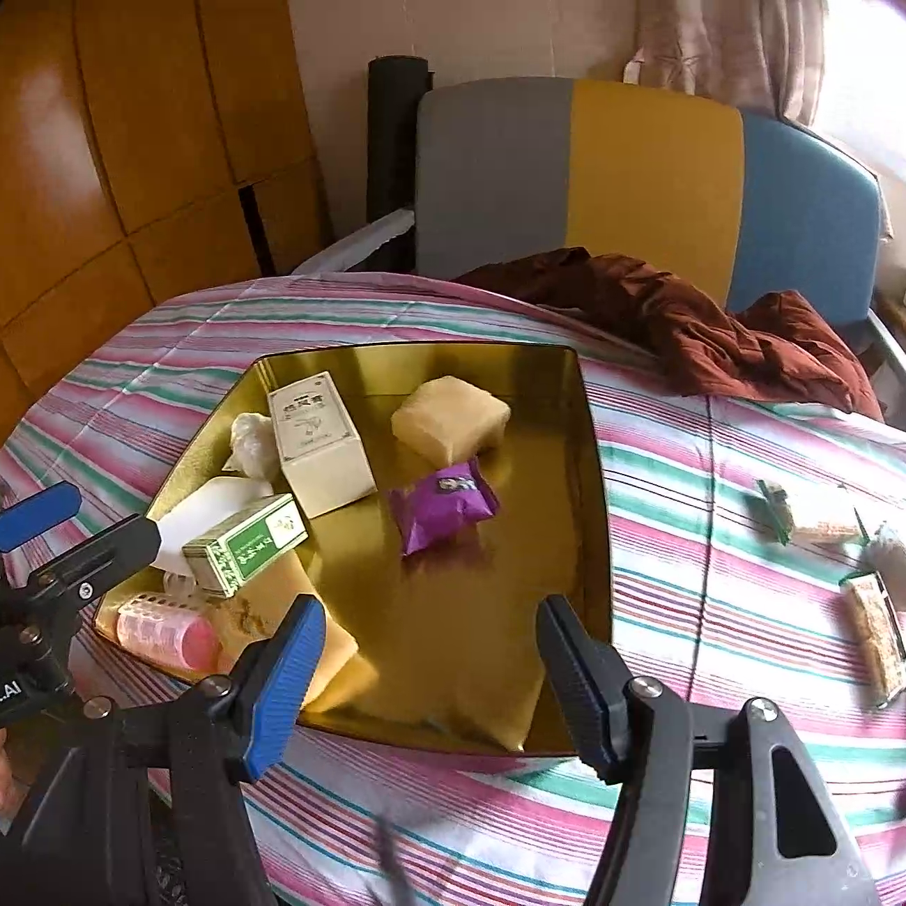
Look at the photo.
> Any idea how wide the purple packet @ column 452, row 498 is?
39 mm.
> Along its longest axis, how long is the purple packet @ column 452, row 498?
59 mm.
